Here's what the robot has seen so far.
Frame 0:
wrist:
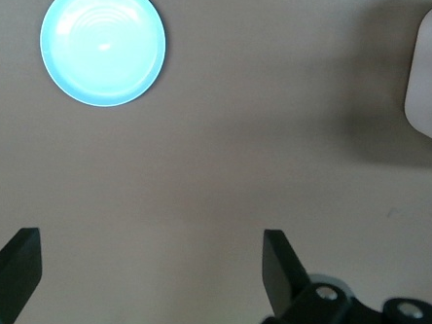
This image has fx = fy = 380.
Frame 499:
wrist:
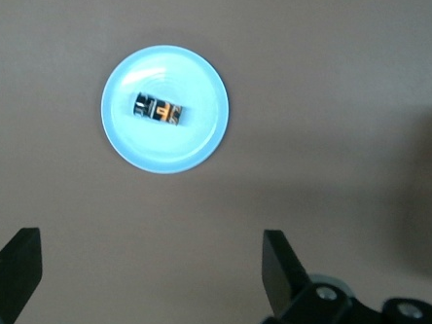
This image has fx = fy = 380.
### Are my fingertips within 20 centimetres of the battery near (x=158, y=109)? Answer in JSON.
{"estimate": false}

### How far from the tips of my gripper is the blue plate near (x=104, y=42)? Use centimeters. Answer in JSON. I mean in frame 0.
{"estimate_cm": 44.7}

